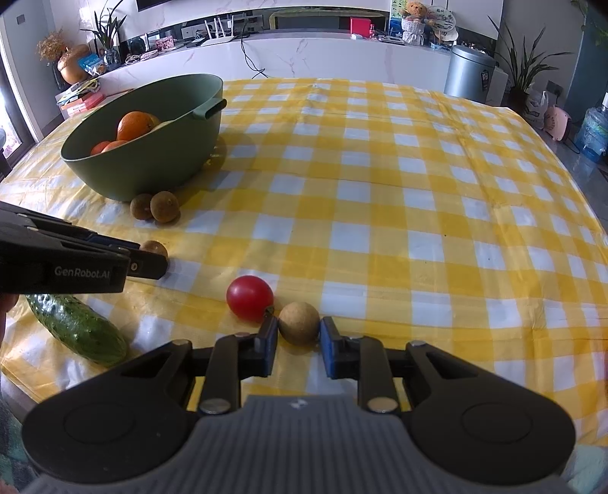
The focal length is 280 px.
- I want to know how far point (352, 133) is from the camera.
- 321 mm
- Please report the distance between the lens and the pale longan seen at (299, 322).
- 138 mm
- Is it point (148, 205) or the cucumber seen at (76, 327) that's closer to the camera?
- The cucumber seen at (76, 327)
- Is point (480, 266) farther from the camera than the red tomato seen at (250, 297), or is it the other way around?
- Point (480, 266)
